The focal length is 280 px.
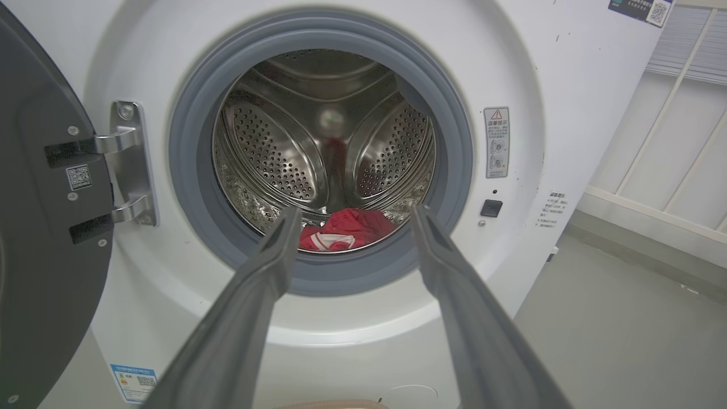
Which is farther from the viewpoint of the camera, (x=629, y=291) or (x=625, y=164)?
(x=625, y=164)

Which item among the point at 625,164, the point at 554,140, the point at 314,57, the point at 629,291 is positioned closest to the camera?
the point at 554,140

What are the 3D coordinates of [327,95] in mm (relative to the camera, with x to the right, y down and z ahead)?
(-75, -231, 628)

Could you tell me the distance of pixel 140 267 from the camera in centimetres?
33.5

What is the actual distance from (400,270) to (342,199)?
394 mm

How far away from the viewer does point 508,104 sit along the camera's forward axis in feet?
0.947

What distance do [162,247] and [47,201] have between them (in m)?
0.141

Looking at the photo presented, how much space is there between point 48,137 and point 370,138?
553 millimetres

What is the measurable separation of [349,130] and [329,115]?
0.059m

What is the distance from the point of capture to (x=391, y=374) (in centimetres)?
45.5

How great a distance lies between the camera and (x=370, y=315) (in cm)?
41.7

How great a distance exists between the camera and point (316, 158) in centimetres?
69.5

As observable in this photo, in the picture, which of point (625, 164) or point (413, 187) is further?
point (625, 164)

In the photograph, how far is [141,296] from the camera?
353 millimetres

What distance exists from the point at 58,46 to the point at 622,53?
51.6cm

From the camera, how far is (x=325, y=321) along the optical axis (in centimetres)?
41.6

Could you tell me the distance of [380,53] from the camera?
0.850 feet

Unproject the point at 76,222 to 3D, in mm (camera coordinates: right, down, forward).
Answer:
(-256, 22, 243)

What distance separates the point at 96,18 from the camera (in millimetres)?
222

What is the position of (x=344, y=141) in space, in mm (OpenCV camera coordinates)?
(-40, -138, 681)

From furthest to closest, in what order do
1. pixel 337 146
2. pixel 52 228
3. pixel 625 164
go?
1. pixel 625 164
2. pixel 337 146
3. pixel 52 228

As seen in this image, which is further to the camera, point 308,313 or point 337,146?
point 337,146

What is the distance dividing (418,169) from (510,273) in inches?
14.60
